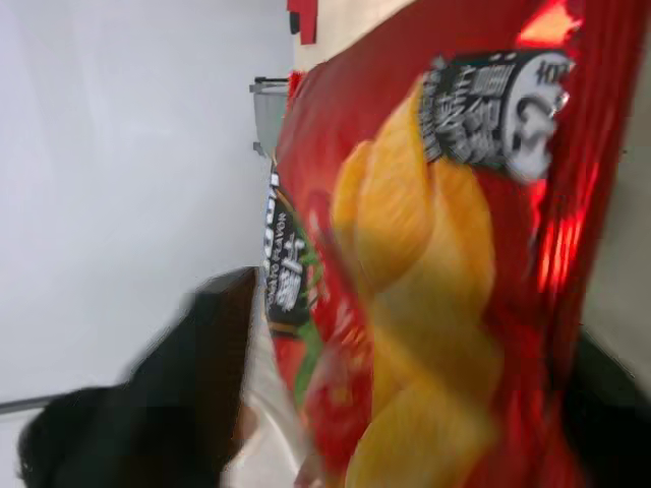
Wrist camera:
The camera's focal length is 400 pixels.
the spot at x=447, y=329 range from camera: 7 cm
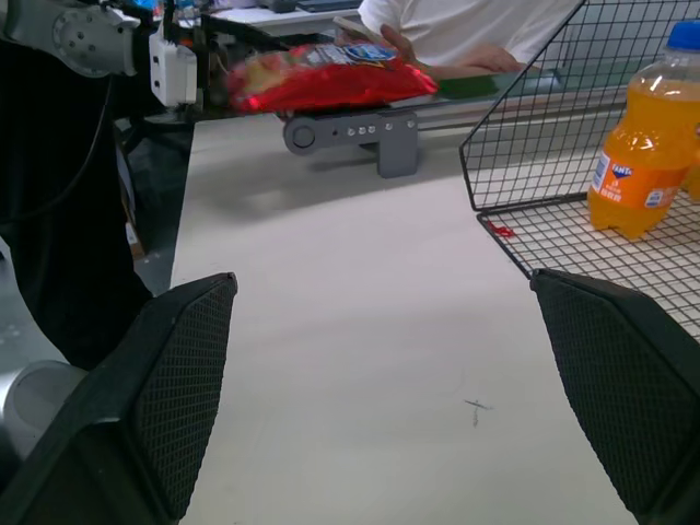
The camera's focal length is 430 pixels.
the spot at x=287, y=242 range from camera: 38 cm
